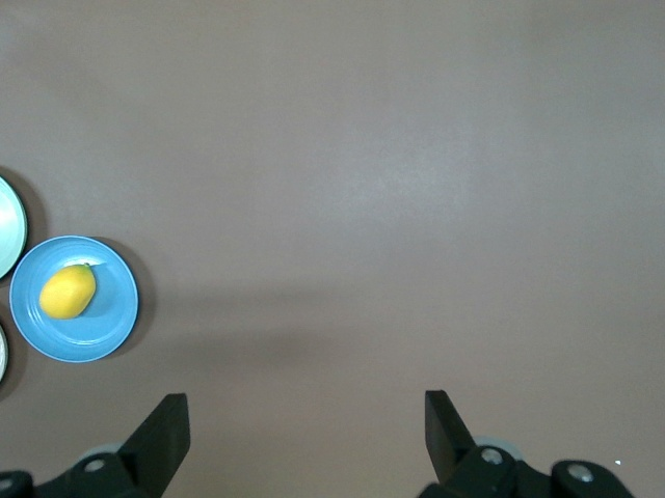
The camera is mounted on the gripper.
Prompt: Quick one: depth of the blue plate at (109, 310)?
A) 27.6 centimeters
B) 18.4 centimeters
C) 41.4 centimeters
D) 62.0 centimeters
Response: D

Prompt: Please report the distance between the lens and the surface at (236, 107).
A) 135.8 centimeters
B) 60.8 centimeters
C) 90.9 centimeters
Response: B

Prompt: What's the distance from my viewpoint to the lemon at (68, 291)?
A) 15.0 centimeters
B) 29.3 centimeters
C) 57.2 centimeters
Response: C

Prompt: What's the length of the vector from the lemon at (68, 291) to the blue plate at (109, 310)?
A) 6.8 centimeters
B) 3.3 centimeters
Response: A

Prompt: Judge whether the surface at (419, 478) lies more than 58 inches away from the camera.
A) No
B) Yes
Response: A

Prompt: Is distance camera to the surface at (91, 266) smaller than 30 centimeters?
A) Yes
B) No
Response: B

